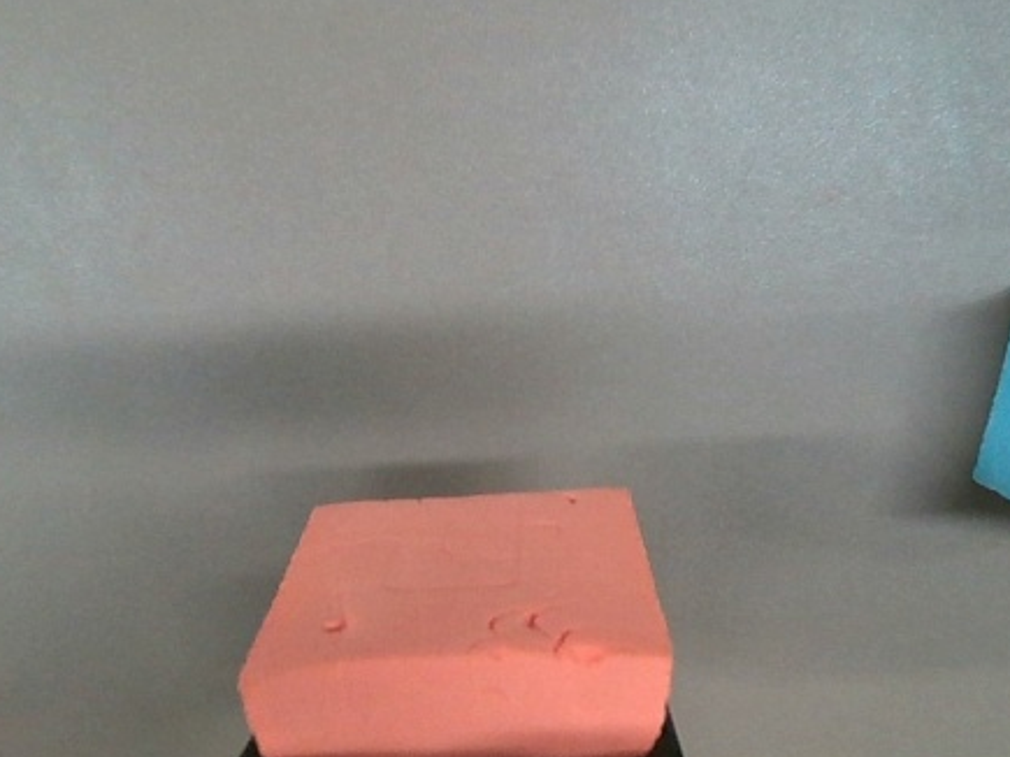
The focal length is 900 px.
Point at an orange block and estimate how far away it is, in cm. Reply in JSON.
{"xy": [456, 676], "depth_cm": 12.5}
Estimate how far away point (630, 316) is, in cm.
25.7
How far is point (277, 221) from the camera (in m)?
0.257
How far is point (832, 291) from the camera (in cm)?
25.3
